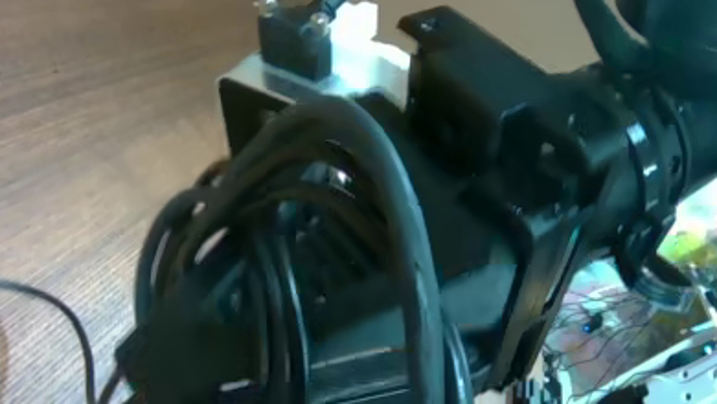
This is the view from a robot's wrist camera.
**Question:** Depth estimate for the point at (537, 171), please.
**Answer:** 131 mm

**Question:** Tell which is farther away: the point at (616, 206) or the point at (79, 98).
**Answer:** the point at (79, 98)

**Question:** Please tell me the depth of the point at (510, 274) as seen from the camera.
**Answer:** 128 mm

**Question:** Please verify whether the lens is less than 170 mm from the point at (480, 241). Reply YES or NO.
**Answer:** YES

